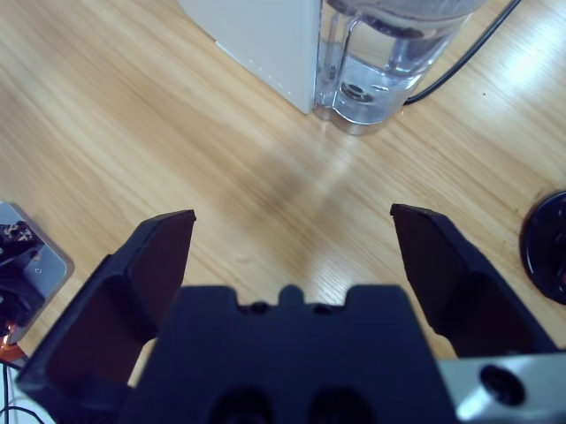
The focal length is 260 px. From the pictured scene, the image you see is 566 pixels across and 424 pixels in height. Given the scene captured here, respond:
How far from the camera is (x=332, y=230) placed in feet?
0.84

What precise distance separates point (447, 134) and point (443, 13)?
6.60 inches

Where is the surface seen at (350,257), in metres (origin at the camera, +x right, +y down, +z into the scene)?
(0.058, 0.032, 0.254)

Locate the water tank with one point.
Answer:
(380,79)

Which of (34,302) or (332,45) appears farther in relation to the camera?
(34,302)

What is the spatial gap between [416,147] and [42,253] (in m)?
0.39

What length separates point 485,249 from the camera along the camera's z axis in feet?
0.81

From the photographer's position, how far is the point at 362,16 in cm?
13.0

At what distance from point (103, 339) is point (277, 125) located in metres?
0.24

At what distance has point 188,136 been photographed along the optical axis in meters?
0.27

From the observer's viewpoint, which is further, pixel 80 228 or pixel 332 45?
pixel 80 228

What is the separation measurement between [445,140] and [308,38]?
6.75 inches

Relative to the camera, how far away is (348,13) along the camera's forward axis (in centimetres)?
13.3

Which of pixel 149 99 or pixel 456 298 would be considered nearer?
pixel 456 298

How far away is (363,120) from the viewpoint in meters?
0.23

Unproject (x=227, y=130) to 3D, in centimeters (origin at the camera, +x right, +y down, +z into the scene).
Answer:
(-6.3, -9.6, 26.7)

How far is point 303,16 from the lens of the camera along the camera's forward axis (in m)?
0.15

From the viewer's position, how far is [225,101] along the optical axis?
0.27 metres
